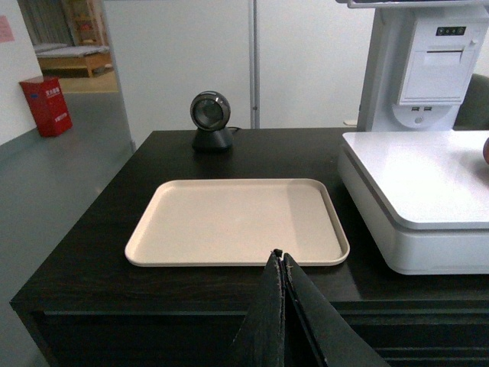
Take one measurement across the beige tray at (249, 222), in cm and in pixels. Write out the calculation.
True size: about 30.1 cm
Edges: (139, 222), (338, 222)
Size in the image = 338 - 139 = 199 px
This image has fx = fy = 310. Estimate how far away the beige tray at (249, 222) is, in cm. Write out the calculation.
Depth = focal length * true size / size in the image = 310 * 30.1 / 199 = 46.9 cm
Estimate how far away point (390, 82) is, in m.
0.590
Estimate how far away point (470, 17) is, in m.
0.510
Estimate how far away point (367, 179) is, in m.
0.428
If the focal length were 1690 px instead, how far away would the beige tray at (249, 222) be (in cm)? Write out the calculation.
Depth = focal length * true size / size in the image = 1690 * 30.1 / 199 = 255.6 cm
